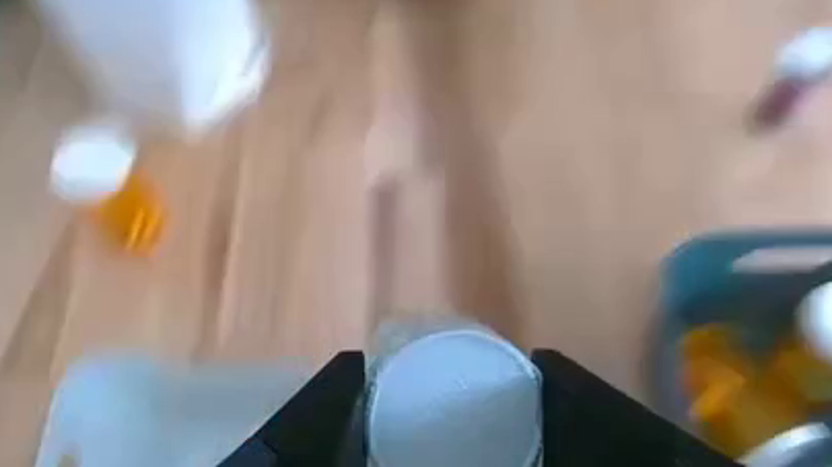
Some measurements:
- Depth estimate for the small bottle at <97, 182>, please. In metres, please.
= 0.364
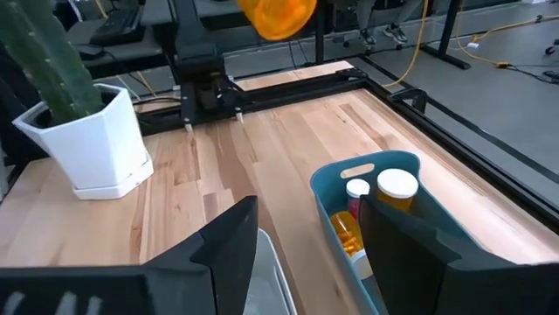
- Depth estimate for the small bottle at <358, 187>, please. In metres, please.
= 0.334
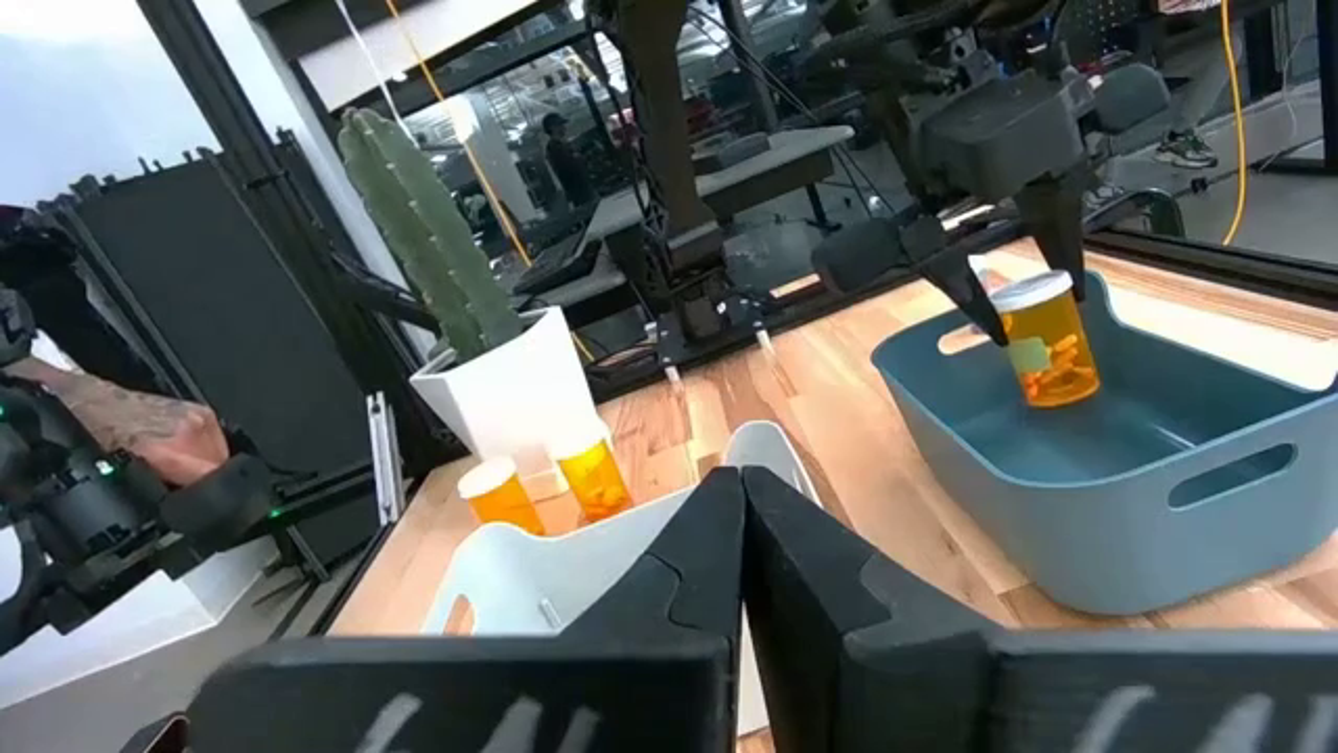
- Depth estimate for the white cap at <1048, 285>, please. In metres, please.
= 0.365
